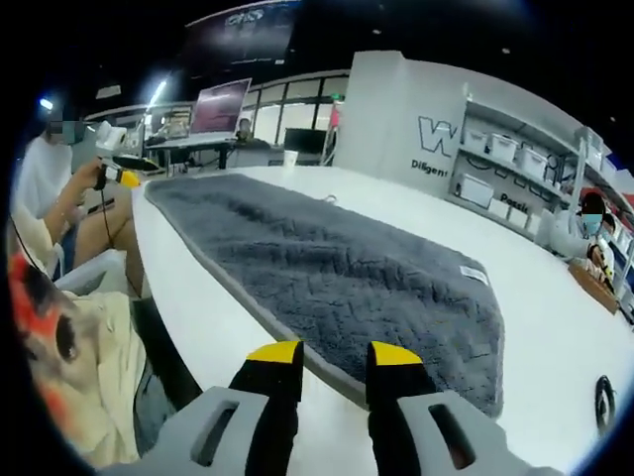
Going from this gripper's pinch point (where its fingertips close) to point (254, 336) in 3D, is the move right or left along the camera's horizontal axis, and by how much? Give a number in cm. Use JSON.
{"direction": "left", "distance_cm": 6.3}

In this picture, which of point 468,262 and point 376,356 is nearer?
point 376,356

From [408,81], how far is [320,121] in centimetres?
192.3

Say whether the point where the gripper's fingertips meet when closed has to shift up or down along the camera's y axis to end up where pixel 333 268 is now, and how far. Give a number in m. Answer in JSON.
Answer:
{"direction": "up", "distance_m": 0.033}

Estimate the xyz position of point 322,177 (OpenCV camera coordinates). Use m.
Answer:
(-0.019, -0.284, 0.831)

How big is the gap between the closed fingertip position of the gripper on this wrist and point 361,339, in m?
0.02

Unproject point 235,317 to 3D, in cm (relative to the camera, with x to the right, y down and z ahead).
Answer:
(-7.0, 5.5, 14.3)

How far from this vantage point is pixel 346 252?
0.706 feet

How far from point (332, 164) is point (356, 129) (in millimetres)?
642

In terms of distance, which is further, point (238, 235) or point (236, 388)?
point (238, 235)

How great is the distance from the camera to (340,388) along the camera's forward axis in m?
0.11

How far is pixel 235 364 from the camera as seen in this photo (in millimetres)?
108

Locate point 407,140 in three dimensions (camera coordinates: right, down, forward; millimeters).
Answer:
(1054, -1385, 2355)

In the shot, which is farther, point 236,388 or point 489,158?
point 489,158

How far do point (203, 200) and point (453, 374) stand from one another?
0.45m

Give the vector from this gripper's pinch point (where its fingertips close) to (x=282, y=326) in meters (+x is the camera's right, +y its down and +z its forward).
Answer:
(-0.043, 0.003, 0.015)

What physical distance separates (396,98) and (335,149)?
1188 millimetres

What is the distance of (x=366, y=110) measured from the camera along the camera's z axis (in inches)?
96.88

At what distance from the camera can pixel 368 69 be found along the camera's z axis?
2.18 metres

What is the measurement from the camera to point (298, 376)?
0.08 metres

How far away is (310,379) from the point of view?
110 mm

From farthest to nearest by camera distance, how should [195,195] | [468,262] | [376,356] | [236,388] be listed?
[195,195] > [468,262] > [376,356] > [236,388]

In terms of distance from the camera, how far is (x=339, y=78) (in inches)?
116.56

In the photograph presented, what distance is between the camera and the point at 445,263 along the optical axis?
27.5 centimetres

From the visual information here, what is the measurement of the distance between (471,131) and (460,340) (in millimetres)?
2347

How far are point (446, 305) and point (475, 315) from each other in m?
0.04

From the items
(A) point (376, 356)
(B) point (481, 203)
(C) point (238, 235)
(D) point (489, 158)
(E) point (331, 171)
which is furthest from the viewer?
(B) point (481, 203)
